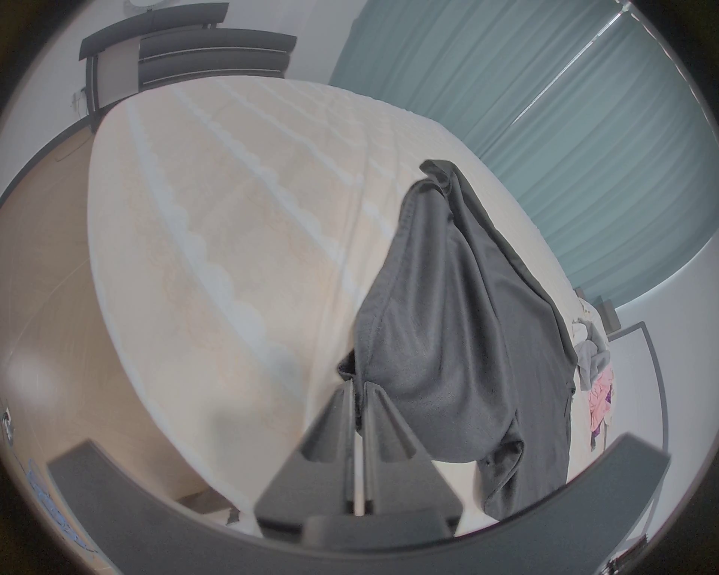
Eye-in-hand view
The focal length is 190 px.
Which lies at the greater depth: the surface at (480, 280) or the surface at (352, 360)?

The surface at (480, 280)

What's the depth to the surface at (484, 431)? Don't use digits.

Ten centimetres

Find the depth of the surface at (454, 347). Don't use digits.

Fourteen centimetres

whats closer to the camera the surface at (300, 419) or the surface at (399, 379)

The surface at (300, 419)

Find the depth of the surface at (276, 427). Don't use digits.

Eight centimetres

